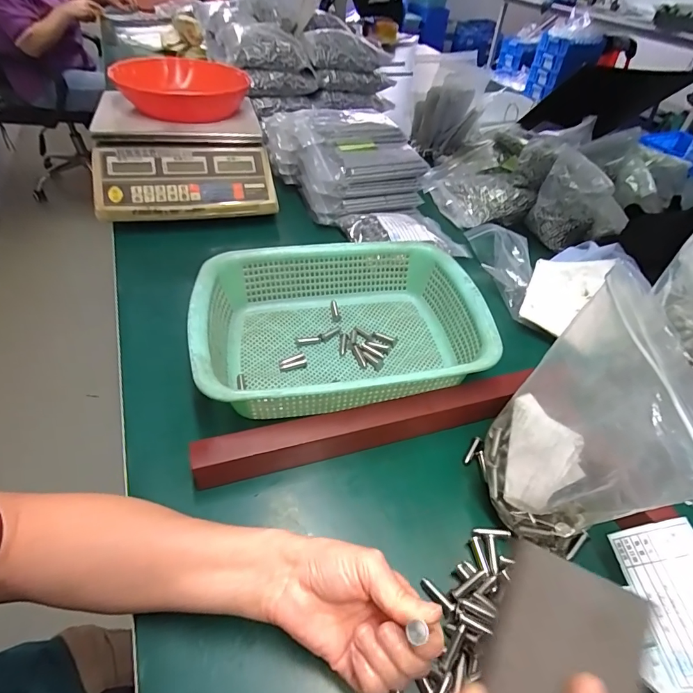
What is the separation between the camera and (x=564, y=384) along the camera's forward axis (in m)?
0.296

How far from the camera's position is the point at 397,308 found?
1.728ft

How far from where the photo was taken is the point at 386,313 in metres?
0.522

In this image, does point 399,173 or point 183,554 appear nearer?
point 183,554

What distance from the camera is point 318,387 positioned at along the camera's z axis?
0.348 m

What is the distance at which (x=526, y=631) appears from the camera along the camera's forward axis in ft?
0.644

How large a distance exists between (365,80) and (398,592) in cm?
104.9

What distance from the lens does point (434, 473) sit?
0.383m

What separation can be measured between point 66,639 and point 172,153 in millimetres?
626

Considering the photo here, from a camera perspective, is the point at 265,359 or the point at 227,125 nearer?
the point at 265,359

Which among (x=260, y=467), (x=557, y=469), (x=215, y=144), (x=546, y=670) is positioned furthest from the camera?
(x=215, y=144)

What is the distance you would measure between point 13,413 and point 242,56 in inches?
71.98

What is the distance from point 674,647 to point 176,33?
1.697m

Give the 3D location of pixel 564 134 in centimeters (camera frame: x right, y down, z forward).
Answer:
(36.9, -35.8, 66.7)

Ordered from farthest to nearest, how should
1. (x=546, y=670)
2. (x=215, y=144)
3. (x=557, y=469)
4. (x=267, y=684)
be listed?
(x=215, y=144)
(x=557, y=469)
(x=267, y=684)
(x=546, y=670)

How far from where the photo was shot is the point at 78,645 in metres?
0.403

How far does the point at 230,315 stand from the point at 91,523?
0.258m

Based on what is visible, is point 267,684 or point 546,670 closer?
point 546,670

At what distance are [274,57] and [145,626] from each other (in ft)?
3.203

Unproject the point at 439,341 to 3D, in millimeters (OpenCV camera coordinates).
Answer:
(116, -6, 490)

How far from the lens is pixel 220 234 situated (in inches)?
25.72

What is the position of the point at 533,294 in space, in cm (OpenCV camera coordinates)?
(24.3, -6.7, 51.0)

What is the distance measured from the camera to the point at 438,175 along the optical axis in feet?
2.719
